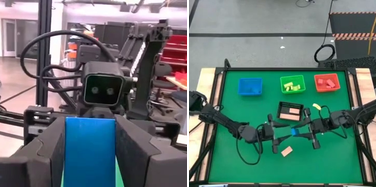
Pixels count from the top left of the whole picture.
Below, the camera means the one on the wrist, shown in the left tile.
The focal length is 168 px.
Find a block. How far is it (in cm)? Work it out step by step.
Position in the image: (88, 150)
Endpoints: (65, 151), (114, 153)
Span in the image = √((114 − 65)² + (153 − 151)²) = 49 px
True span ≈ 2.7 cm
Distance = focal length × true span ÷ span in the image = 168 × 2.7 ÷ 49 = 9.3 cm
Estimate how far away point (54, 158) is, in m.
0.070
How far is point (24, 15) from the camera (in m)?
4.703
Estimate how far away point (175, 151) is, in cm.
6.1
